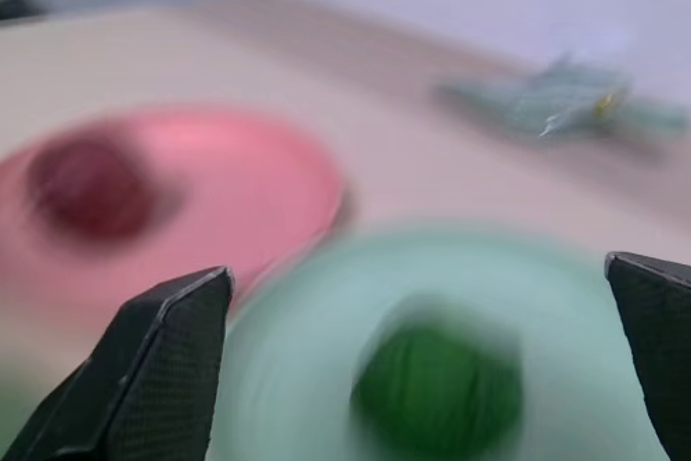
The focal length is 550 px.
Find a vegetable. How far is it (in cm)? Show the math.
Position in the image: (438, 392)
Edges: (364, 365), (517, 423)
Apparent span = √((517 − 364)² + (423 − 365)²) = 164 px
Actual span ≈ 5.6 cm
Depth = focal length × actual span ÷ apparent span = 550 × 5.6 ÷ 164 = 18.8 cm
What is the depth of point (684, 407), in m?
0.078
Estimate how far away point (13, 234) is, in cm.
28.1
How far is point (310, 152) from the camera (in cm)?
34.3
